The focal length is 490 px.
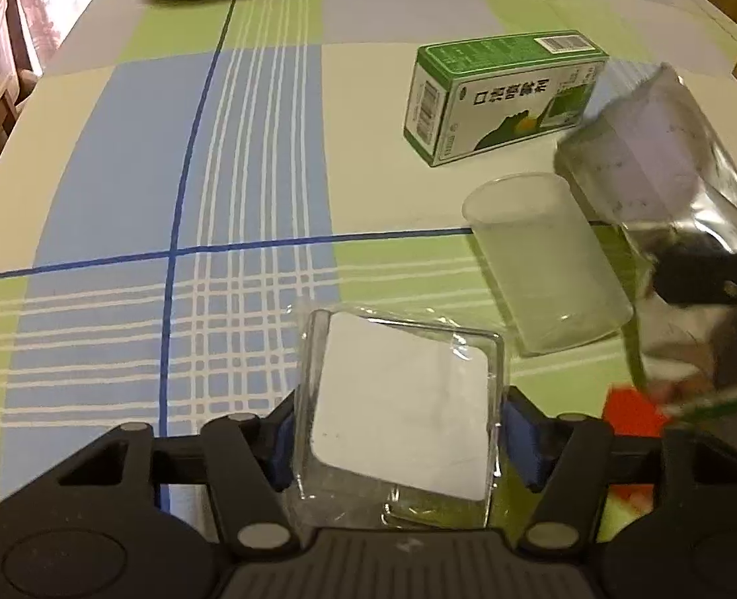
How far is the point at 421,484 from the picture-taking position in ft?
0.413

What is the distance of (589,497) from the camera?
0.223 ft

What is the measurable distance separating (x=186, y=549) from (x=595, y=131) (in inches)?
9.08

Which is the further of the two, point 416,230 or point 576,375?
point 416,230

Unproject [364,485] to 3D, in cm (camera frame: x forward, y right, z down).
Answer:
(12.6, -0.2, 5.0)

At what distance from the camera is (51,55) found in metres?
1.163

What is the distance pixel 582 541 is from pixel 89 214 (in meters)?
0.242

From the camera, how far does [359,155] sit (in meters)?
0.246

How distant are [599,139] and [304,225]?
0.144 meters

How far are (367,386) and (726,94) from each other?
0.442 meters

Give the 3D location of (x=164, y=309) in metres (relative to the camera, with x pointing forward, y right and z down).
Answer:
(0.191, -0.084, 0.005)

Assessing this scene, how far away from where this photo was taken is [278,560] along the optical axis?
0.195ft

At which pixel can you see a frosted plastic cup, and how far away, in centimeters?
(544, 261), 19.5 centimeters

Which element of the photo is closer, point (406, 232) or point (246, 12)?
point (406, 232)

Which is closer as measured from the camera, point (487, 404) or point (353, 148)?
point (487, 404)

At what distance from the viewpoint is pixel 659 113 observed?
0.186 metres

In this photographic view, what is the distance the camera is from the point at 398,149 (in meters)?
0.251

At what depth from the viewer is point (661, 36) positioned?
0.386m
